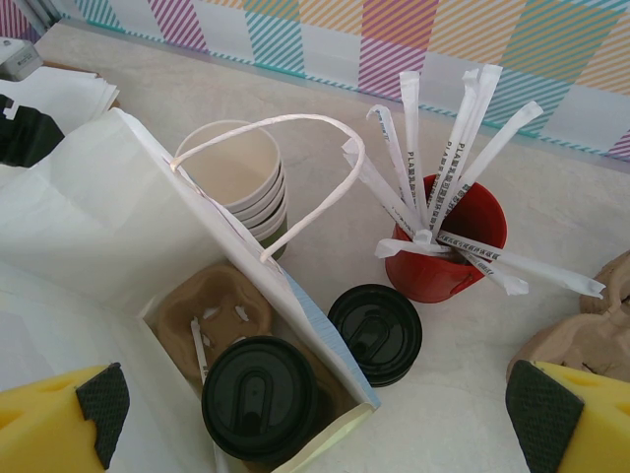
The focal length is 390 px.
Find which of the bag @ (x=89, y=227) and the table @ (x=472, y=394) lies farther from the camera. The table.
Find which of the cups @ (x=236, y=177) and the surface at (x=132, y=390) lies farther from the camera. The cups @ (x=236, y=177).
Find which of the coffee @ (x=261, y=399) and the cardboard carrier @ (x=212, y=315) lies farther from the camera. The cardboard carrier.
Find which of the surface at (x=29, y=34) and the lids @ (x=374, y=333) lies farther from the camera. The surface at (x=29, y=34).
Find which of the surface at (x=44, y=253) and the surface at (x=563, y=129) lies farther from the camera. The surface at (x=563, y=129).
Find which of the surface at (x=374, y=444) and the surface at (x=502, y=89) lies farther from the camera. The surface at (x=502, y=89).
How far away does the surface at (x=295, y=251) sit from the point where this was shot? Approximately 18.4 inches.
